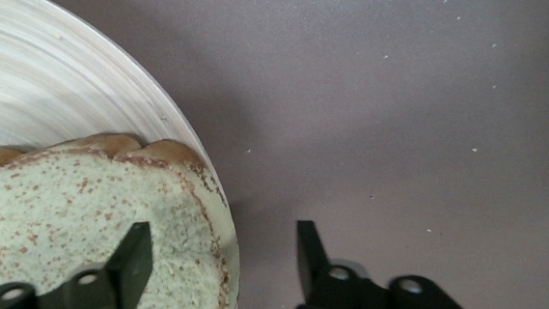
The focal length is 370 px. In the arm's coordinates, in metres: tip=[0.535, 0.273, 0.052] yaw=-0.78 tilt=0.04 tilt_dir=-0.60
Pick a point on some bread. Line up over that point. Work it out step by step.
Bread: at (35, 215)
Going straight down, the gripper lands at: (223, 235)
Offset right in the image ≈ -0.090 m
Offset up in the image ≈ 0.005 m
Image right, in the arm's axes = (cos(yaw), sin(yaw)) = (cos(-0.78), sin(-0.78)) = (0.711, -0.703)
Image up, in the arm's axes = (-sin(yaw), cos(yaw)) = (0.703, 0.711)
Move = offset right × image right + offset up × image up = -0.090 × (0.711, -0.703) + 0.005 × (0.703, 0.711) = (-0.060, 0.067) m
New position = tip + move = (0.535, 0.273) + (-0.060, 0.067) = (0.475, 0.340) m
Distance to move = √((-0.060)² + 0.067²) = 0.090 m
Lined up before the move (within 0.02 m)? 0.090 ≥ 0.02, so no
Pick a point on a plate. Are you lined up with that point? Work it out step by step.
Plate: at (30, 77)
Going straight down, the gripper lands at: (223, 235)
Offset right in the image ≈ -0.092 m
Offset up in the image ≈ 0.071 m
Image right, in the arm's axes = (cos(yaw), sin(yaw)) = (cos(-0.78), sin(-0.78)) = (0.711, -0.703)
Image up, in the arm's axes = (-sin(yaw), cos(yaw)) = (0.703, 0.711)
Move = offset right × image right + offset up × image up = -0.092 × (0.711, -0.703) + 0.071 × (0.703, 0.711) = (-0.015, 0.115) m
New position = tip + move = (0.535, 0.273) + (-0.015, 0.115) = (0.520, 0.388) m
Distance to move = √((-0.015)² + 0.115²) = 0.116 m
Lined up (within 0.02 m)? 0.116 ≥ 0.02, so no
